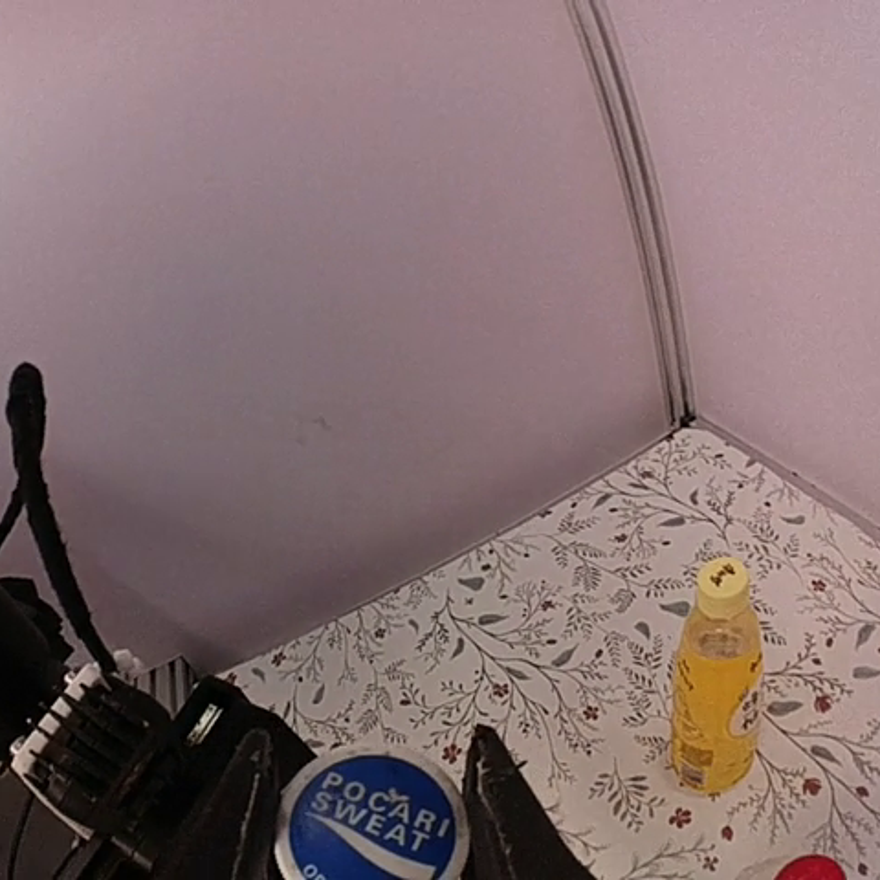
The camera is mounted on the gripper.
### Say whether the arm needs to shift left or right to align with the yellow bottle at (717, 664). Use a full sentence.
To grasp the yellow bottle at (717, 664), the jaws have to slide right.

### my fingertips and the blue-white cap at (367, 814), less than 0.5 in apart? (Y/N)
N.

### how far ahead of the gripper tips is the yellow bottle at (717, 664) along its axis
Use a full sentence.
Along the gripper's pointing direction, the yellow bottle at (717, 664) lies ahead of the fingertips by 15.3 cm.

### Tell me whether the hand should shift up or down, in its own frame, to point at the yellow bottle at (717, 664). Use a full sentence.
In the end effector's frame, the vertical direction toward the yellow bottle at (717, 664) is down.

